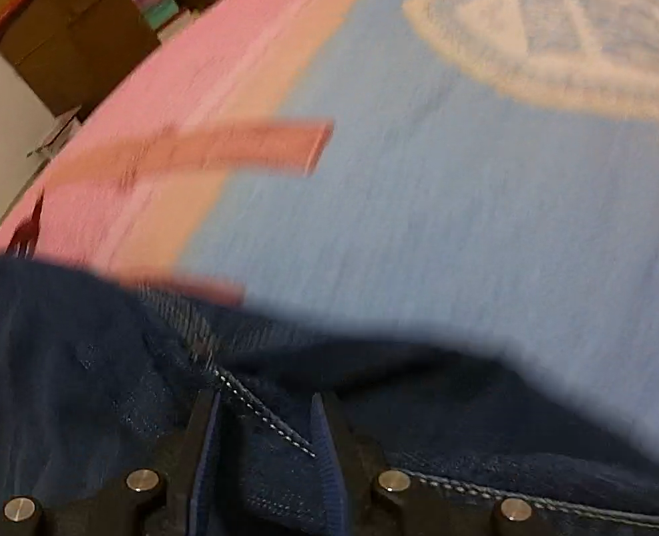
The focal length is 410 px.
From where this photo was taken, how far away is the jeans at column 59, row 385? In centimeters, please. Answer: Looks like 13.6 cm.
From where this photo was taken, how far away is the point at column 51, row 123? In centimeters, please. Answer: Looks like 154.7 cm.
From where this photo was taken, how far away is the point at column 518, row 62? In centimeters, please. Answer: Looks like 24.2 cm.
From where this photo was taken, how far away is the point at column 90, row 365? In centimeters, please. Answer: Looks like 13.9 cm.
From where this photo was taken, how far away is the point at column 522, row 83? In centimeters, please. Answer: Looks like 22.6 cm.
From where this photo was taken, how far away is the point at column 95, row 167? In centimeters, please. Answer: Looks like 27.9 cm.
